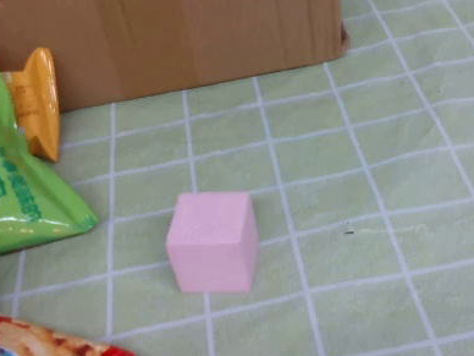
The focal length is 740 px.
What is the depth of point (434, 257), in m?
0.37
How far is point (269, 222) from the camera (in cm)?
40.5
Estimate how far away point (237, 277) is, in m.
0.36
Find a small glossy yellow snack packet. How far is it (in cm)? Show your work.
Position in the image: (33, 86)
Opposite edges: (15, 108), (57, 103)
Size in the image = √((57 - 15)² + (108 - 103)²) = 42 px
Physical size ≈ 2.6 cm
Distance = focal length · physical size / size in the image = 740 · 2.6 / 42 = 45.8 cm
